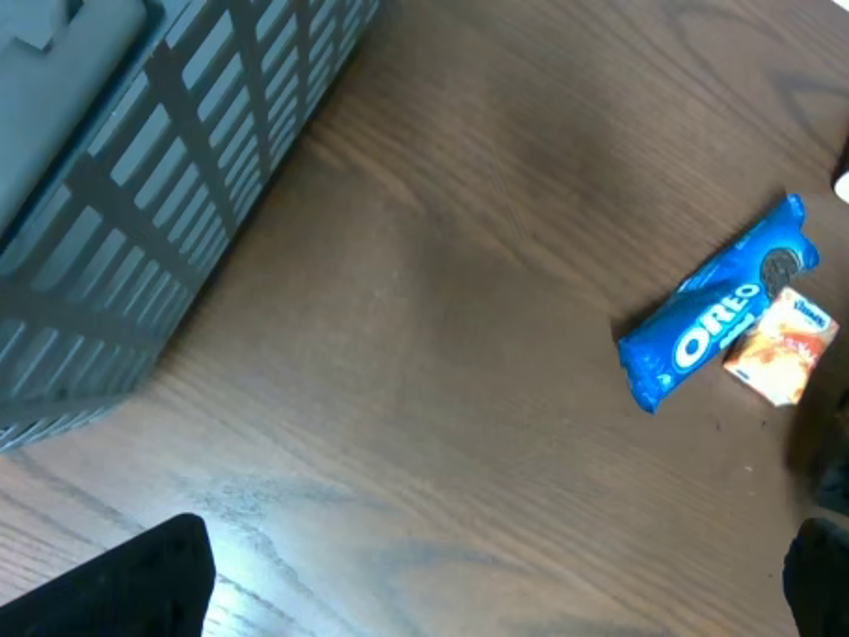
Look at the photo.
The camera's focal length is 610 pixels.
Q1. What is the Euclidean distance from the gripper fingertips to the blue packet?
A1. roughly 35.3 cm

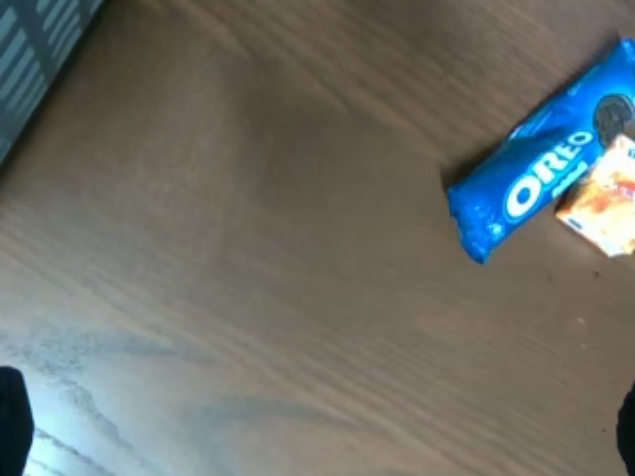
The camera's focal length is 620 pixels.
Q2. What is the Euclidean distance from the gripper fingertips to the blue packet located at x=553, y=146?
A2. roughly 35.7 cm

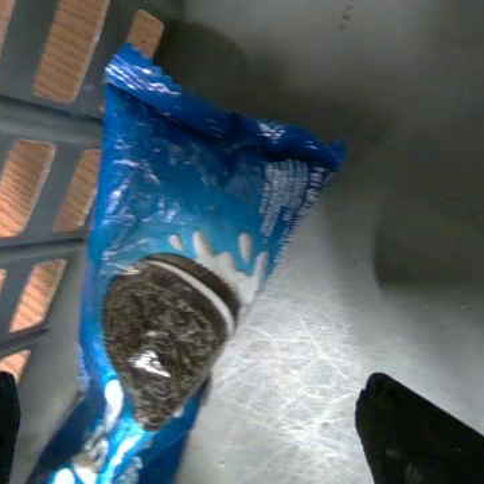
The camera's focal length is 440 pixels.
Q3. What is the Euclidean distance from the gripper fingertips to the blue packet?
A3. roughly 5.0 cm

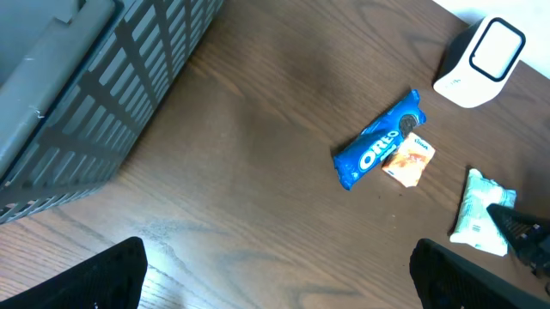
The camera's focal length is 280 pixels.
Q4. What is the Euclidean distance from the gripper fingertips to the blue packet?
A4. roughly 35.6 cm

